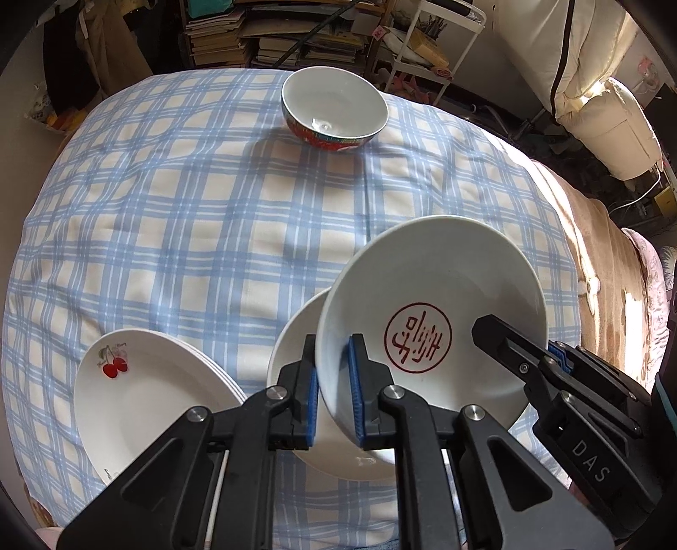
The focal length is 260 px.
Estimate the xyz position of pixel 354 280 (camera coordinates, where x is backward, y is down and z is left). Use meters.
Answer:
(-0.108, 0.002, -0.008)

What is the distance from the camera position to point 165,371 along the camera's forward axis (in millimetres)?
161

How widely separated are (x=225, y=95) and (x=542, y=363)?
1.285 feet

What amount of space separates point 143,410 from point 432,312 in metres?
0.234

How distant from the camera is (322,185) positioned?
236 millimetres

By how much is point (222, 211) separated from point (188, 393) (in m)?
0.154

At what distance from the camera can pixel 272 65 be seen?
25.30 inches

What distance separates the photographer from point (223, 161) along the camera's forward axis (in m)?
0.222

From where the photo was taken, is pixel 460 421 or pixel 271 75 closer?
pixel 460 421

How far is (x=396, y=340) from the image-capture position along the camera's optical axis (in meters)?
0.138

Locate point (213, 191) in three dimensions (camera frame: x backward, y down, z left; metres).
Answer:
(-0.213, -0.078, 0.112)

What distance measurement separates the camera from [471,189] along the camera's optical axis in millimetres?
277

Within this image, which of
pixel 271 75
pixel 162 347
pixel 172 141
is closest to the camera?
pixel 162 347

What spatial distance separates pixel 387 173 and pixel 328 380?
0.721 ft

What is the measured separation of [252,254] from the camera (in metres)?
0.202

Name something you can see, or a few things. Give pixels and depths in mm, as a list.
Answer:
- plain white bowl [296, 339]: 145 mm
- checked cloth [168, 220]: 200 mm
- glossy red-sided bowl [334, 109]: 243 mm

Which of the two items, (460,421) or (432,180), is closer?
(460,421)

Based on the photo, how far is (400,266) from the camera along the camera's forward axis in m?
0.123
